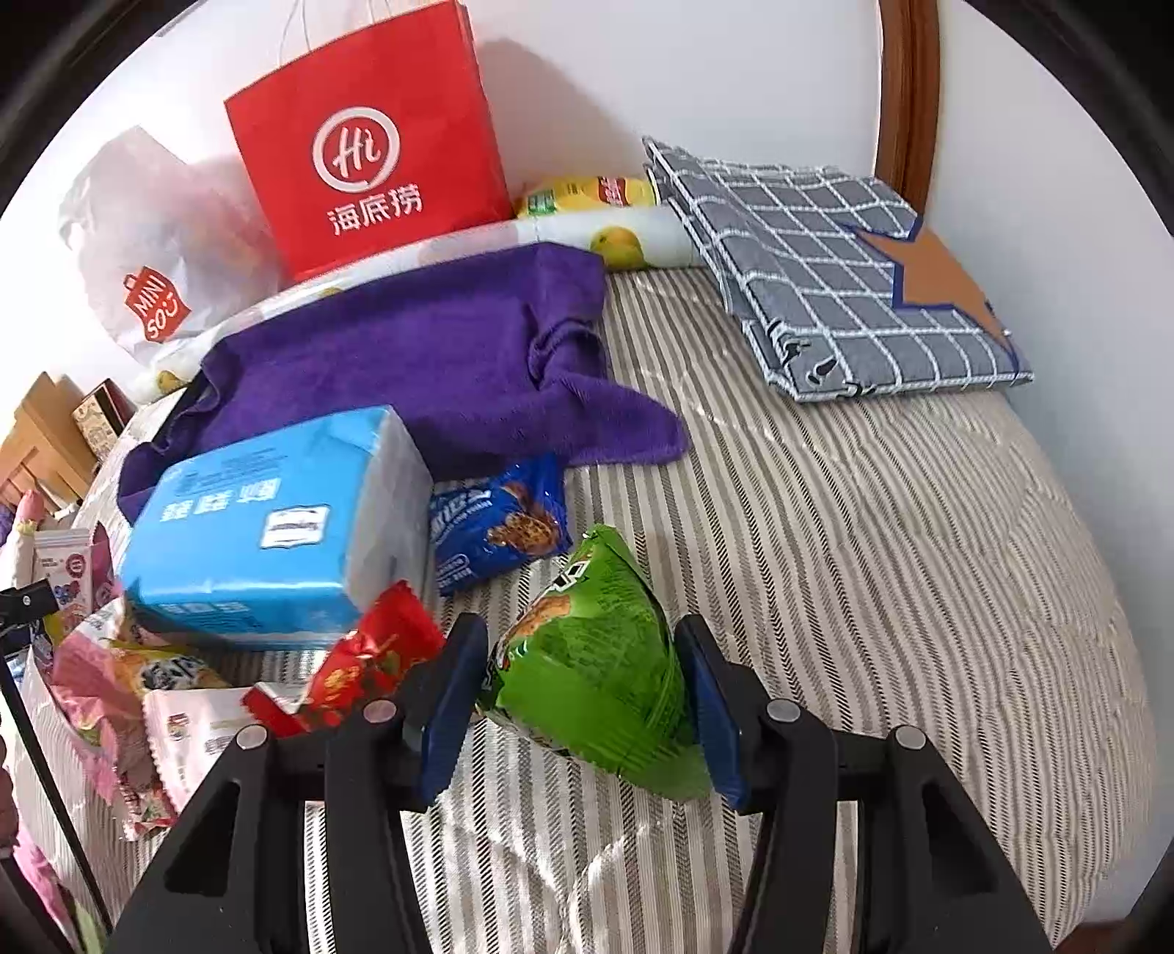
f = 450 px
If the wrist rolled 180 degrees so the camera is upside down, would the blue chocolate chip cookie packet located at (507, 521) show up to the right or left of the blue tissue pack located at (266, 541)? left
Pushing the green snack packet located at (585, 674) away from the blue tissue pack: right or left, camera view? right
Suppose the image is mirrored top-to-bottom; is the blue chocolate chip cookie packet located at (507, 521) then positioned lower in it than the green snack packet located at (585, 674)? yes
